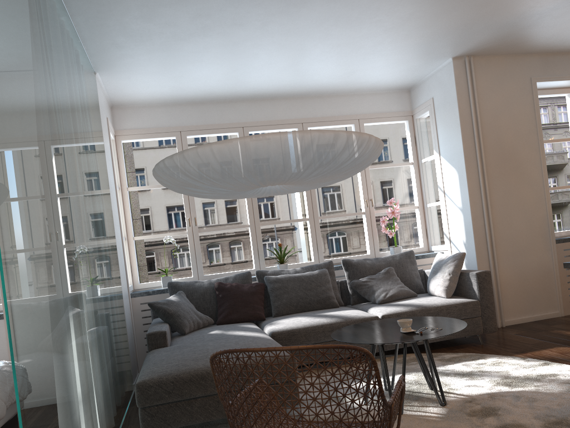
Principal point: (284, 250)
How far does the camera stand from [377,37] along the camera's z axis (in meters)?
4.27

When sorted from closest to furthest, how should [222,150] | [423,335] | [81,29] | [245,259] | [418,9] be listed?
[222,150] → [423,335] → [81,29] → [418,9] → [245,259]

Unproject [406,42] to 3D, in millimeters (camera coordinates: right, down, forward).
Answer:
(1102, -1892, 4461)

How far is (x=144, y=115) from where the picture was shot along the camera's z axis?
530 centimetres

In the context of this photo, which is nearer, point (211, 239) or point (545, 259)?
point (545, 259)

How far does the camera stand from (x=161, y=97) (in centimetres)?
515

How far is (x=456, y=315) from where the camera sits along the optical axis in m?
4.32

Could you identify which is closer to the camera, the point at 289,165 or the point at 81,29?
the point at 289,165

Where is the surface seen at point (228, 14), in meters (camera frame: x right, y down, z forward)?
(-0.41, -1.70, 3.55)

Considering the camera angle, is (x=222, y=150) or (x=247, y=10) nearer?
(x=222, y=150)

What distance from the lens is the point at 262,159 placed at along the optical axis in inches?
100

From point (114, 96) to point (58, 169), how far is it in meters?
2.83

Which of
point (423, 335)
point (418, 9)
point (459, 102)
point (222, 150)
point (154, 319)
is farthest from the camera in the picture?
point (459, 102)

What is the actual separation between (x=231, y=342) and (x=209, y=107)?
9.78ft

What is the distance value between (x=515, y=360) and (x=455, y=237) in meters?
1.89

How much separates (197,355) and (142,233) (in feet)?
195

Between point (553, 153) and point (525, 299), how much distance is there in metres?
55.8

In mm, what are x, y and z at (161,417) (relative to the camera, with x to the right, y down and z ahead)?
(-715, 963, 2856)

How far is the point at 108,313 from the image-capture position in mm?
3397

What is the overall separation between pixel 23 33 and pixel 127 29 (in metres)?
1.67

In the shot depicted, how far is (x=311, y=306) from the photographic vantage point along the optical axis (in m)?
4.71

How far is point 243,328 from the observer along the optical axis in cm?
416

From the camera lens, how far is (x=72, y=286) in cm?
241
